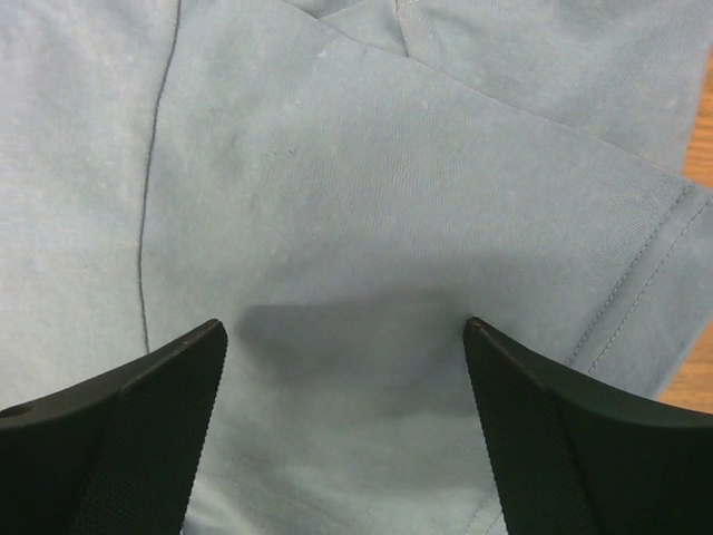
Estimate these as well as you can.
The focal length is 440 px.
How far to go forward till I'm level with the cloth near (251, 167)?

around 5.3 cm

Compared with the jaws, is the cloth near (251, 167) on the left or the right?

left

